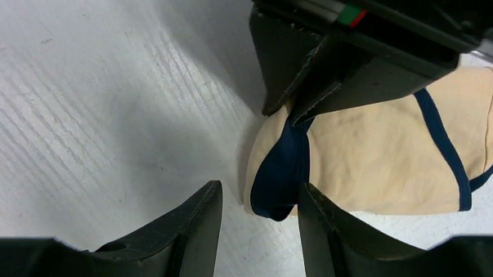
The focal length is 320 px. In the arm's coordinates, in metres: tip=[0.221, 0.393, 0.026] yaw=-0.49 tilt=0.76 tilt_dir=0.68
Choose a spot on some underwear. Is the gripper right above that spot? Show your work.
Underwear: pixel (384, 152)
Where the gripper would land: (247, 178)
Gap right in the image ~ 0.079 m
Gap up in the image ~ 0.008 m
Image right, in the arm's axes = (cos(yaw), sin(yaw)) = (cos(-0.49), sin(-0.49)) = (0.882, -0.471)
Image up, in the arm's axes = (-sin(yaw), cos(yaw)) = (0.471, 0.882)
Move = gap right * image right + gap up * image up = 0.079 * (0.882, -0.471) + 0.008 * (0.471, 0.882) = (0.073, -0.030) m
New position = tip + move = (0.221, 0.393) + (0.073, -0.030) = (0.294, 0.363) m
Distance to move = sqrt(0.073**2 + (-0.030)**2) = 0.079 m
Lined up (within 0.02 m)? 0.079 >= 0.02, so no
